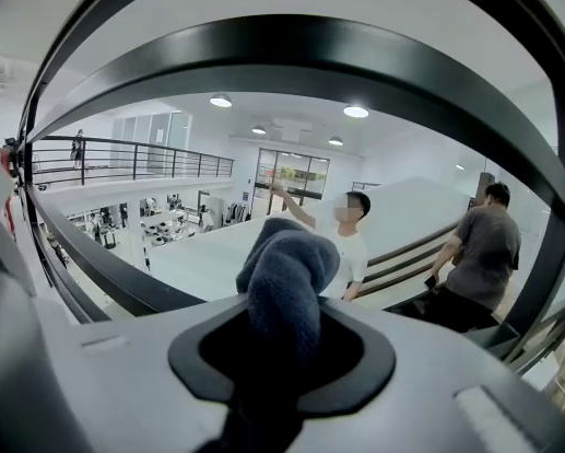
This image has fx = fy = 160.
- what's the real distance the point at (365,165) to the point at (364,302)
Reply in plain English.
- The distance of the point at (365,165) from the point at (364,302) is about 598.6 centimetres.
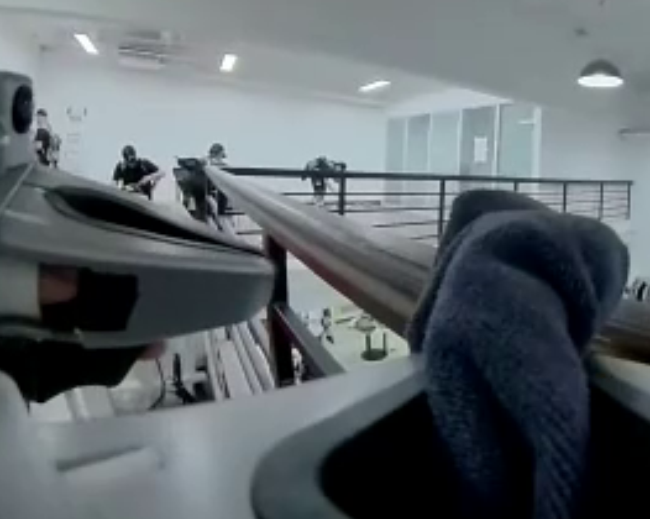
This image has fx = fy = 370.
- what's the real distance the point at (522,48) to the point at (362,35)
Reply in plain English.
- The distance of the point at (522,48) from the point at (362,35) is about 229.9 centimetres.
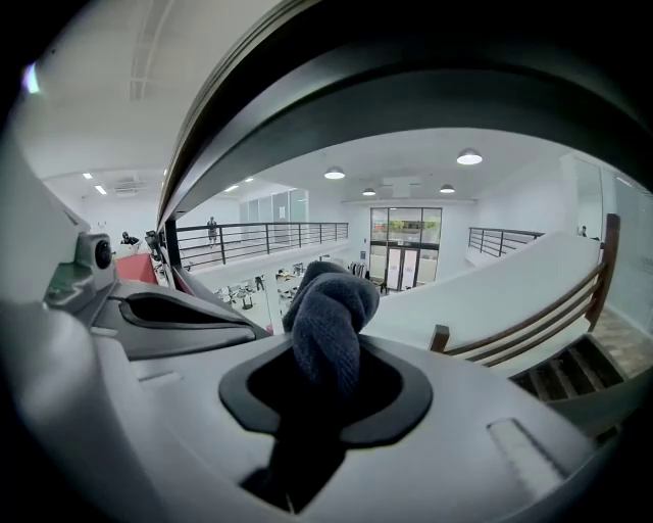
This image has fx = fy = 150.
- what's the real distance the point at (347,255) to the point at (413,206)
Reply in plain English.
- The distance of the point at (347,255) from the point at (413,206) is about 428.2 centimetres.
